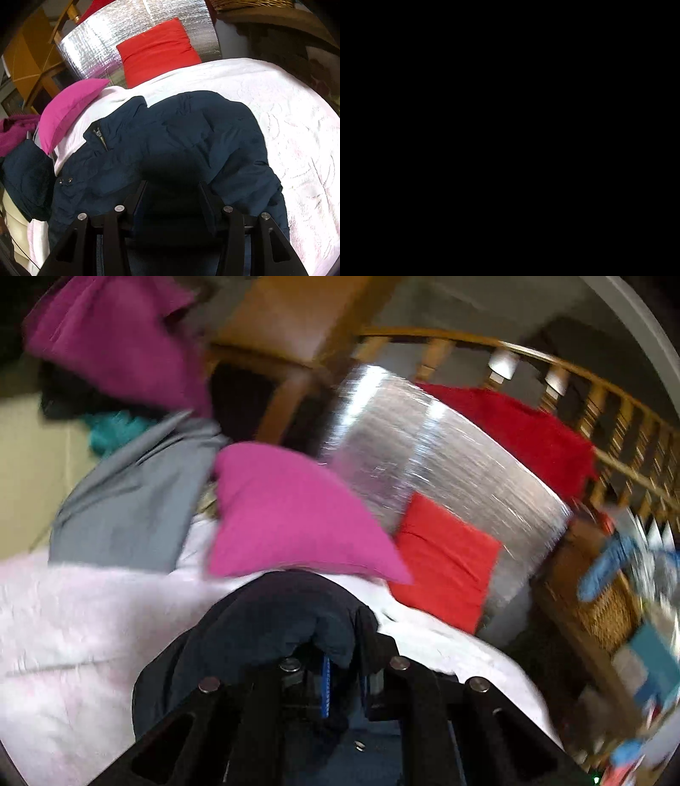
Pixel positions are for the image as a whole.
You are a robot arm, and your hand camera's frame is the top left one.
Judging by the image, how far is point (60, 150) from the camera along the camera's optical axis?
454mm

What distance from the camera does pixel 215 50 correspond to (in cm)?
59.9

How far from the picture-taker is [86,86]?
15.15 inches

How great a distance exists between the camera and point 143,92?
420mm

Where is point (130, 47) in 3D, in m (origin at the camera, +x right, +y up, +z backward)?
(-0.228, 0.557, -0.534)

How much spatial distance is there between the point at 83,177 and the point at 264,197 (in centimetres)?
30.0

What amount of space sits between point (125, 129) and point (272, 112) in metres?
0.284

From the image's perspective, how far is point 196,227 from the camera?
104mm

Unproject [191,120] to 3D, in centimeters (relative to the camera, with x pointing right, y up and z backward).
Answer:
(2.8, 4.0, -18.2)

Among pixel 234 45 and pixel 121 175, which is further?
pixel 234 45

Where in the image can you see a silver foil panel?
[102, 43]

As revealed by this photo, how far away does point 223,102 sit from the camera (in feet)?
0.600

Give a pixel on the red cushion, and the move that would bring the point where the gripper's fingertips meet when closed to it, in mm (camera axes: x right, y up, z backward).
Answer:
(157,51), offset (-72, 513, -376)

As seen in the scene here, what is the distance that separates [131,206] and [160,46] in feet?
2.276

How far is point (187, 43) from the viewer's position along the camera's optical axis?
49.1 centimetres

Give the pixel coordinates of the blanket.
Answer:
[287, 106]

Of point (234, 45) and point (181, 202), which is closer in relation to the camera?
point (181, 202)

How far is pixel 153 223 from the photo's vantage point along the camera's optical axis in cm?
11.7

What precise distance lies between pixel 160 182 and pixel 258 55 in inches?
36.39

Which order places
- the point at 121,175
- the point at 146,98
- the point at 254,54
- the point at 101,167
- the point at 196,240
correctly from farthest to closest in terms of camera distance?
the point at 254,54
the point at 146,98
the point at 101,167
the point at 121,175
the point at 196,240
